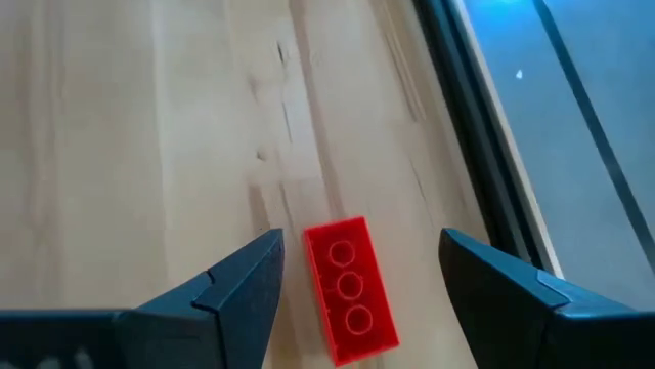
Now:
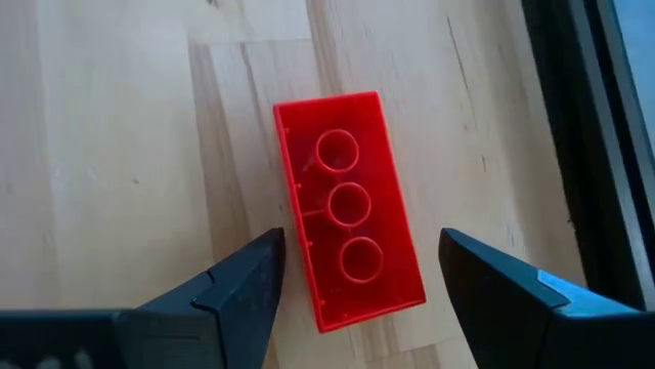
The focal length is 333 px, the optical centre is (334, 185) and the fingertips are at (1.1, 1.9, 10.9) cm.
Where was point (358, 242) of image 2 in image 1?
[356, 309]
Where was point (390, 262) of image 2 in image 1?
[376, 321]
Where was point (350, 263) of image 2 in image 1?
[352, 323]
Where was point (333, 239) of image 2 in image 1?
[342, 308]
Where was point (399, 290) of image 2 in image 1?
[382, 339]
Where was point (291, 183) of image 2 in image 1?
[315, 273]
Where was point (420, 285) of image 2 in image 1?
[395, 335]
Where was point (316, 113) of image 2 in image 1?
[329, 231]
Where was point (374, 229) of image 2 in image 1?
[366, 300]
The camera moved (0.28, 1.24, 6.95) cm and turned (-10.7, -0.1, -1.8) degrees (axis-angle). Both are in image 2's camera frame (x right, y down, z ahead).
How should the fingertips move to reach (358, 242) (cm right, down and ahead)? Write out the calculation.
In image 1: (356, 309)
Lens distortion: small
Corrected for the turn = (356, 309) rotated by (10.7, 0.1, 1.8) degrees = (353, 243)
Parallax in x = 353 − 358 = -5 px, too small to triangulate
Estimated depth ≈ 9.4 cm
Right of the camera = (x − centre x) × depth ÷ focal length = (358 − 334) × 9.4 ÷ 333 = 0.7 cm
Down from the camera = (y − centre y) × depth ÷ focal length = (242 − 185) × 9.4 ÷ 333 = 1.6 cm
From the fingertips = (right, down, depth) − fingertips = (0.7, 1.6, 9.4) − (1.1, 1.9, 10.9) = (-0.4, -0.3, -1.5) cm
Between the fingers? yes
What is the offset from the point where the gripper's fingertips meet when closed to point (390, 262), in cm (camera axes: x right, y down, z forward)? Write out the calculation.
In image 1: (376, 321)
Lens distortion: small, but there's too little parallax to triangulate reliably
Estimated depth ≈ 9.4 cm
Right of the camera = (x − centre x) × depth ÷ focal length = (390 − 334) × 9.4 ÷ 333 = 1.6 cm
Down from the camera = (y − centre y) × depth ÷ focal length = (262 − 185) × 9.4 ÷ 333 = 2.2 cm
From the fingertips = (right, down, depth) − fingertips = (1.6, 2.2, 9.4) − (1.1, 1.9, 10.9) = (0.5, 0.3, -1.5) cm
Between the fingers? yes
